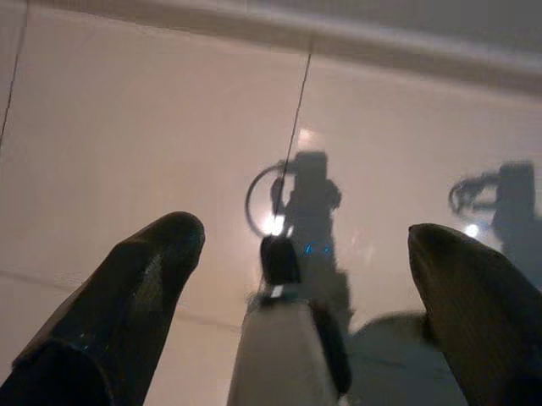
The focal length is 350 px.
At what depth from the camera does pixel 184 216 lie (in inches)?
4.08

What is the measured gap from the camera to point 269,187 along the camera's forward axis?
627 millimetres

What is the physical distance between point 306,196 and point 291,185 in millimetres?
34

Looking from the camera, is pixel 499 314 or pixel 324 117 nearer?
pixel 499 314

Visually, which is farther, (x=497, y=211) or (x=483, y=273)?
(x=497, y=211)

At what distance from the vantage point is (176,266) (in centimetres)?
8.3

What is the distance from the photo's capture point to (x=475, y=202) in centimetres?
60.8

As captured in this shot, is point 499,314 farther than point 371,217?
No

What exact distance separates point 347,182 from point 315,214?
0.083 m

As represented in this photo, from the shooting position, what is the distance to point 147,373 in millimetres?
75

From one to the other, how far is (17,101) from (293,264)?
63.7 centimetres

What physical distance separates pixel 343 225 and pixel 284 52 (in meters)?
0.329

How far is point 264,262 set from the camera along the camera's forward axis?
624 millimetres

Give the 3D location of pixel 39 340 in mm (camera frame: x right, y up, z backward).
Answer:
(-40, -23, -58)

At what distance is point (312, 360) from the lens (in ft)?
0.646

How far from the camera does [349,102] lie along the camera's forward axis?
1.997 ft

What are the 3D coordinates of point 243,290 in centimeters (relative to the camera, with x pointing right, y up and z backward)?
(-5.6, -16.1, -63.7)

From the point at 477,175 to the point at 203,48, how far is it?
0.544m

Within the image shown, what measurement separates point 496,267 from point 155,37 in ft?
2.264

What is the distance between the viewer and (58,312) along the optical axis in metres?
0.060

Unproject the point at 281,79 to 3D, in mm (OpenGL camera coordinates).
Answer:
(15, 227, -612)
